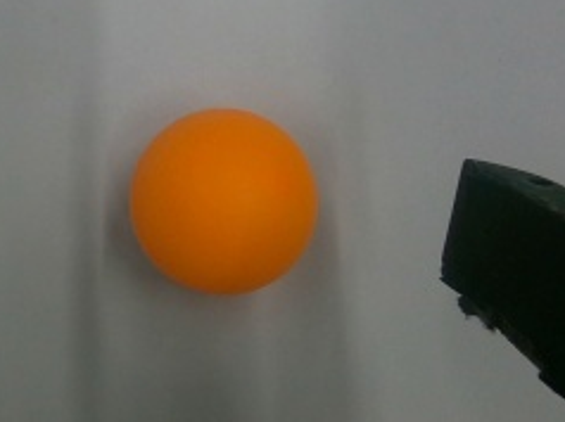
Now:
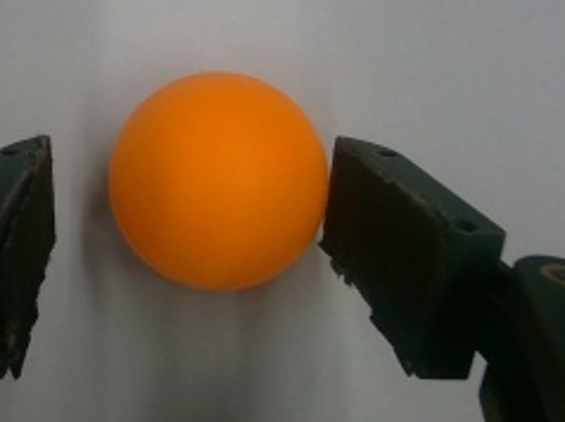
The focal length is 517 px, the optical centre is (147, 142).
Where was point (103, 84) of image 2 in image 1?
[121, 116]
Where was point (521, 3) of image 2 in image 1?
[488, 51]
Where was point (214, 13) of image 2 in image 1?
[220, 56]
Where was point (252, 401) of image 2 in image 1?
[250, 401]
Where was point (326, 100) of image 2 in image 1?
[317, 133]
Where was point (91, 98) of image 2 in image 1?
[111, 128]
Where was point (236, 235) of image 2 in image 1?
[233, 248]
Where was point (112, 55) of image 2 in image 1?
[130, 92]
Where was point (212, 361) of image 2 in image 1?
[214, 363]
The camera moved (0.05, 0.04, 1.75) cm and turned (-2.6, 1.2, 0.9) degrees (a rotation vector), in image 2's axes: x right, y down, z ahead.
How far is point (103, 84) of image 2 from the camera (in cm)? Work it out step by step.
Same point in image 1: (121, 116)
Lens distortion: small
With the camera's turn undone = (121, 116) rotated by (2.6, -1.2, -0.9) degrees = (109, 93)
Disparity in y = 93 - 84 = 9 px, too small to triangulate
Depth ≈ 12.3 cm
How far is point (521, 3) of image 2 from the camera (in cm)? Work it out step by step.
Same point in image 1: (488, 51)
Lens distortion: small
With the camera's turn undone = (488, 51) rotated by (2.6, -1.2, -0.9) degrees = (474, 23)
Disparity in x = 474 - 521 = -47 px
Pixels from centre = 474 - 147 = 327 px
Depth = (focal length · move right - pixels from centre · move ahead) / disparity = (517 · 0.05 - 327 · 1.75) / (-47) = (25.85 - 572.25) / (-47) = -546.4 / (-47) = 11.6 cm
